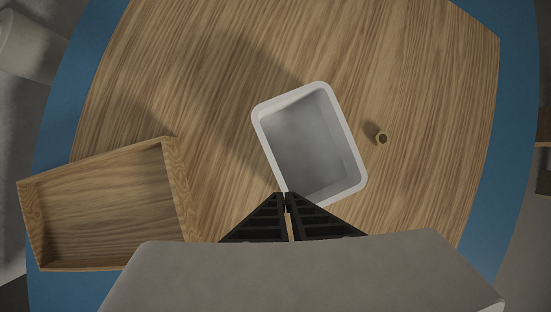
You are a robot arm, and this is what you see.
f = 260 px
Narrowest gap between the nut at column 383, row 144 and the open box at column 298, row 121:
2.9 centimeters
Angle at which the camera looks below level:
88°
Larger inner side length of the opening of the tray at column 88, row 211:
18.8 centimeters
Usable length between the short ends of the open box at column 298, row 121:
7.2 centimeters
